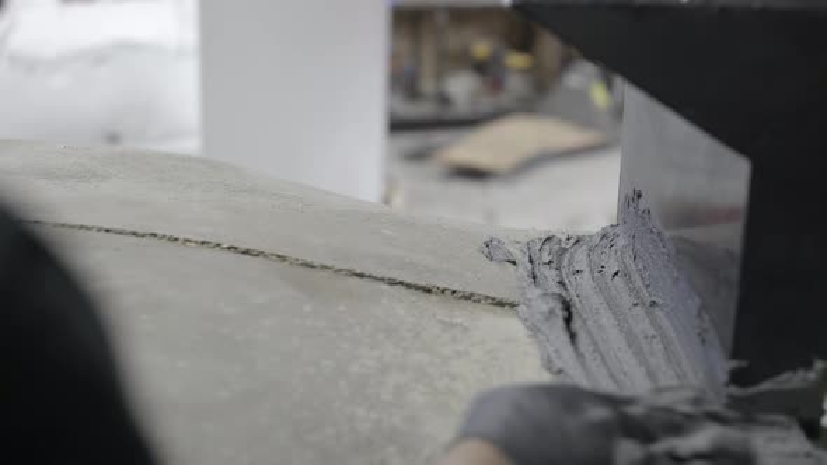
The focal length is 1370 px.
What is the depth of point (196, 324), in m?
0.747
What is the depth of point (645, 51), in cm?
74.2
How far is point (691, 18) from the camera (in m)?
0.721
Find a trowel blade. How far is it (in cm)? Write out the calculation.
Location: (688, 200)
Edge pixels: (630, 86), (730, 346)
Span in pixels = sqrt((730 - 630)**2 + (346 - 86)**2) = 279 px
Actual span ~ 16.0 cm
Depth = focal length * actual span / span in pixels = 1370 * 16.0 / 279 = 78.6 cm
